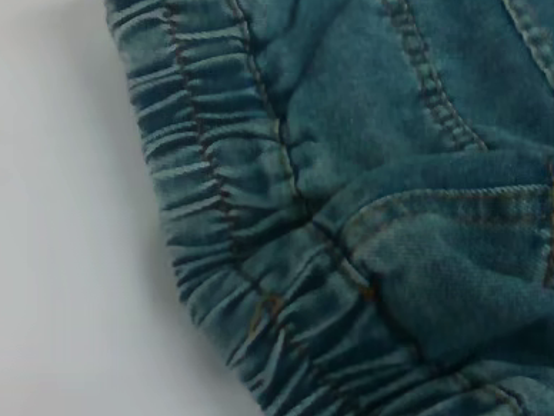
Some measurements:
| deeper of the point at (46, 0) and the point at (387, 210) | the point at (46, 0) |
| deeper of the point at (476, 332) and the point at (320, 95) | the point at (320, 95) |
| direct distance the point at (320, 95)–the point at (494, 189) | 6 cm |
